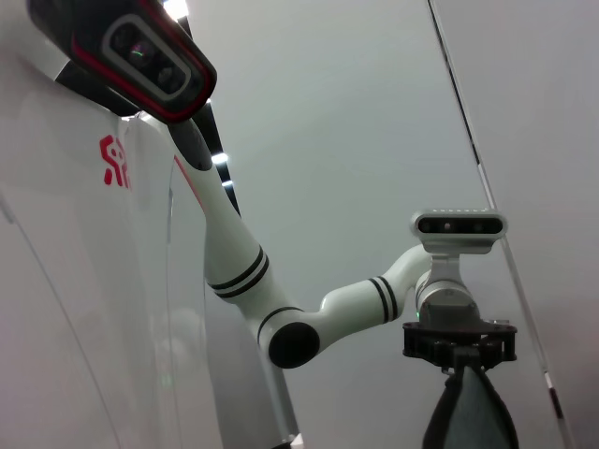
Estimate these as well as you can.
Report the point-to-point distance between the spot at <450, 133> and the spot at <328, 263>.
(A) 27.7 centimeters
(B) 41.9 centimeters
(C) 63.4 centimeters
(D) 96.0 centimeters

A

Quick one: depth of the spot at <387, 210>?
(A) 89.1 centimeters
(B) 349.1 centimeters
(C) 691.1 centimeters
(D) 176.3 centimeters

A

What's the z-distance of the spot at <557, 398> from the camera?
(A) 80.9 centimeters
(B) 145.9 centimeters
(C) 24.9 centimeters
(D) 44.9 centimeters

A

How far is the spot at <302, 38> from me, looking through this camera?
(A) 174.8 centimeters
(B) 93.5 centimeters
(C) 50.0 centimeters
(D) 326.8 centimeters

B

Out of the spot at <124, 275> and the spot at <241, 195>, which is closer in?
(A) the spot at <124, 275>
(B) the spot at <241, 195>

A

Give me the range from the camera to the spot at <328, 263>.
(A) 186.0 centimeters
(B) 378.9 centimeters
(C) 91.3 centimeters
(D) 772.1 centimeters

C

